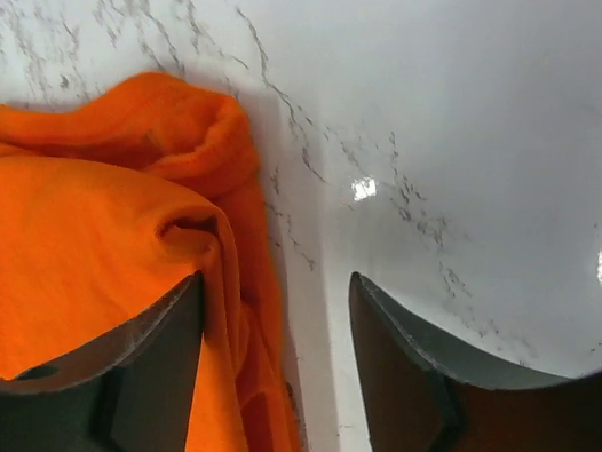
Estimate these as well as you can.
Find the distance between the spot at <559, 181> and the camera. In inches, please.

4.9

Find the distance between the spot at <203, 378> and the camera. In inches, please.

5.9

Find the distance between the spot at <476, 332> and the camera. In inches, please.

5.7

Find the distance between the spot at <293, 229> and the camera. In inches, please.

6.7

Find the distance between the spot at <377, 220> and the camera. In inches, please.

6.0

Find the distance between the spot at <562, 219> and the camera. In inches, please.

5.0

